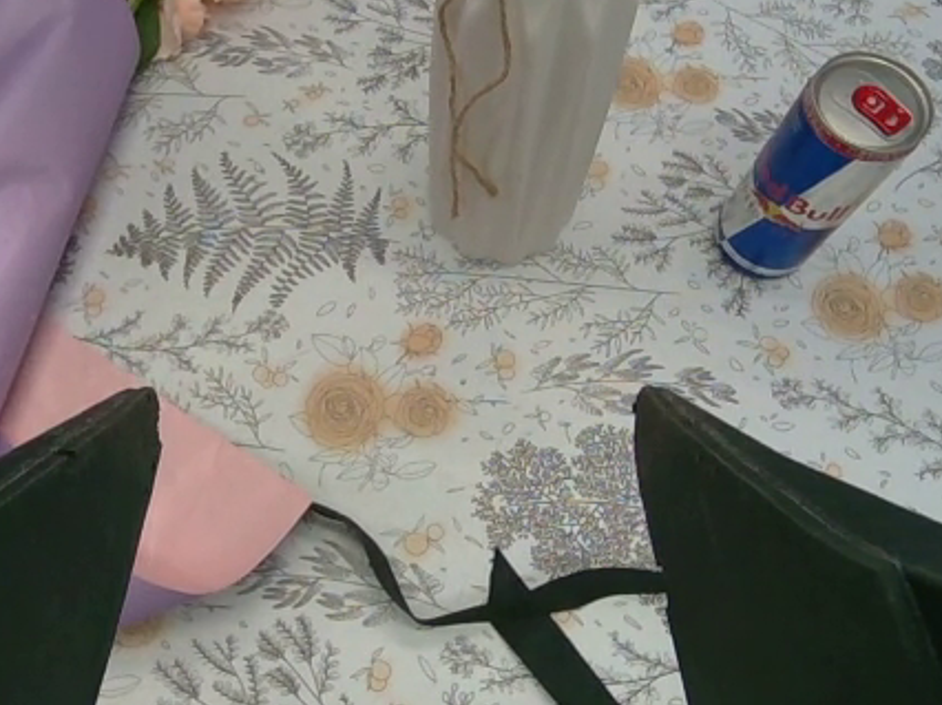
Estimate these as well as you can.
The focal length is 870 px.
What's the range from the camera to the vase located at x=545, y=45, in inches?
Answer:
Depth: 12.3 in.
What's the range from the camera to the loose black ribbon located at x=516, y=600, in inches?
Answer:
Depth: 16.3 in.
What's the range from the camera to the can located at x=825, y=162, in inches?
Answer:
Depth: 14.6 in.
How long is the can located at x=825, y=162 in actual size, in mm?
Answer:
Maybe 130 mm.
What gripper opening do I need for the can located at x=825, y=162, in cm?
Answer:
5.0 cm, roughly.
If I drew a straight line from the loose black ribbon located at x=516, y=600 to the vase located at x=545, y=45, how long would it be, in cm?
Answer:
Just about 25.6 cm.
